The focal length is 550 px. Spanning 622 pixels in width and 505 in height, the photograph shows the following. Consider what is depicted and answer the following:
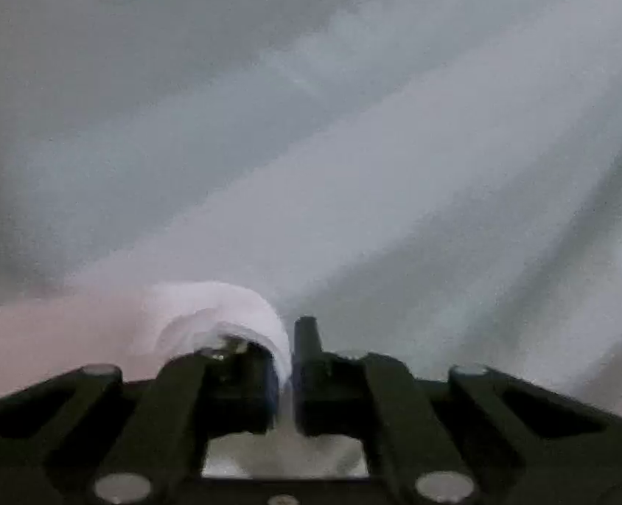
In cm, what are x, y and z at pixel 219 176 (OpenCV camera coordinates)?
(-4.8, -3.9, 27.9)

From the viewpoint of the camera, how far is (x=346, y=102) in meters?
0.276

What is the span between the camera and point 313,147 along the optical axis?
285 mm

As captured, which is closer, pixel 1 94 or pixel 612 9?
pixel 1 94

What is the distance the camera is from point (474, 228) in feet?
1.147

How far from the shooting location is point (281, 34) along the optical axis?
24.8 centimetres

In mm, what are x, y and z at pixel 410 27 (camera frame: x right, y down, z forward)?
(53, -115, 262)

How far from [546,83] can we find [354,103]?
12.6 centimetres

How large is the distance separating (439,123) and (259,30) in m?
0.115

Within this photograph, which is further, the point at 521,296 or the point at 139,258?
the point at 521,296

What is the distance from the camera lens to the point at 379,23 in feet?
0.843

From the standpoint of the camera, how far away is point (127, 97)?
0.800 feet

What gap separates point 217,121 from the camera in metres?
0.263

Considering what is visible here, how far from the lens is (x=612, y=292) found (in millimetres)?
399

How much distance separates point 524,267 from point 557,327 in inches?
2.33

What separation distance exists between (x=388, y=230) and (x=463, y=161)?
0.061 m

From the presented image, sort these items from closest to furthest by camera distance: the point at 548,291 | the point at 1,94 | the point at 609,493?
the point at 609,493 → the point at 1,94 → the point at 548,291

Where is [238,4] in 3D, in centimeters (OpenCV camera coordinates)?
(-3.3, -11.5, 23.4)

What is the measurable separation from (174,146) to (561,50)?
23.4 cm

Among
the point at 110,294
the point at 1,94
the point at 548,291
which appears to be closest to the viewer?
the point at 1,94

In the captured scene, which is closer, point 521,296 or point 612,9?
point 612,9

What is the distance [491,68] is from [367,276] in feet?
0.487

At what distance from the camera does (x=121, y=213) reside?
0.901ft
